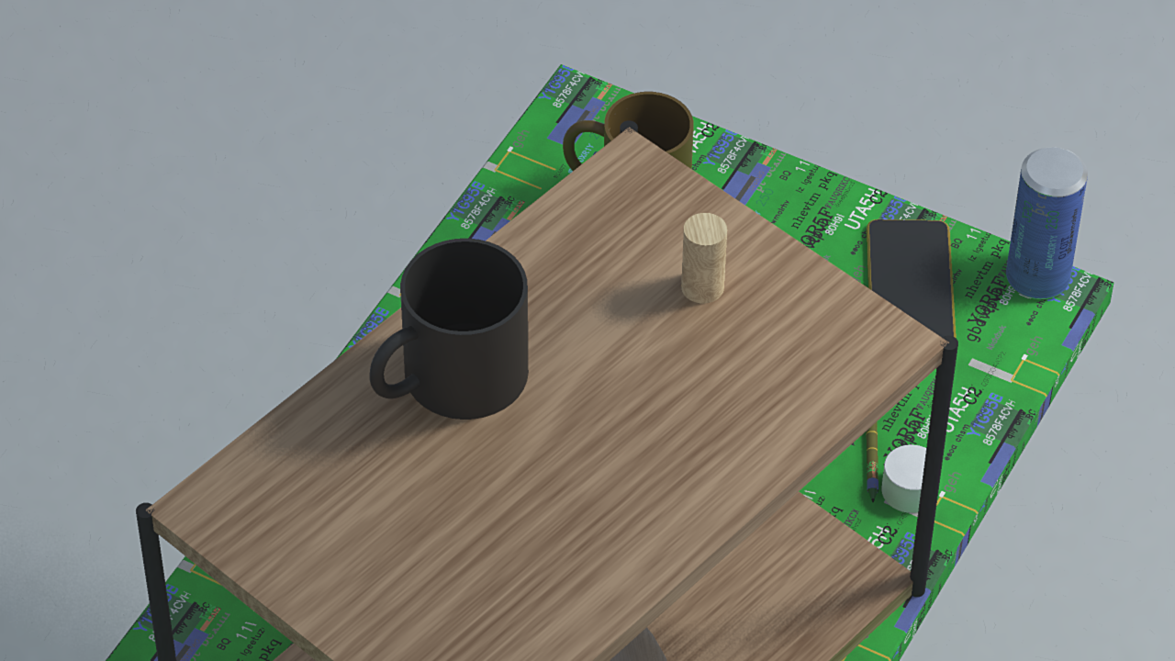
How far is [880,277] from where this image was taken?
2.938 metres

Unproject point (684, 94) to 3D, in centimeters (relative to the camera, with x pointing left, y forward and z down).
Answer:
(-11.6, 427.1, -28.3)

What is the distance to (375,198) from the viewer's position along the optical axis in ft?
13.647

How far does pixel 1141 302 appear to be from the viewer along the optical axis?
4.065m

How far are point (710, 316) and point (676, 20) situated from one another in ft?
6.089

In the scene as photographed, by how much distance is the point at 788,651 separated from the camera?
2686 mm

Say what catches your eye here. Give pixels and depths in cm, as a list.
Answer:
- mug [460, 330]: 251.6 cm
- cylinder [704, 258]: 250.2 cm

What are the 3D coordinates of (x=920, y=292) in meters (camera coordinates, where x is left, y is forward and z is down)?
(-0.273, 2.928, -0.031)

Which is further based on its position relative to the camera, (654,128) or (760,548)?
(654,128)

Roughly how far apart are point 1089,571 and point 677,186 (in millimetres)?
1348

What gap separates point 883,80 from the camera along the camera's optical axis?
4288 mm

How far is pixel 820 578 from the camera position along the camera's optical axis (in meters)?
2.730

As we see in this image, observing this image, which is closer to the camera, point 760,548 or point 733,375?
point 733,375

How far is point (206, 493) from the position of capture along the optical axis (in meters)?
2.427

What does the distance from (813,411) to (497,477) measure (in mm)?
226

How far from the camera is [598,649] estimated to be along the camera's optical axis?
2347mm

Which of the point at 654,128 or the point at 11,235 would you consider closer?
the point at 654,128

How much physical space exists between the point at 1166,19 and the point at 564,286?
6.493 ft
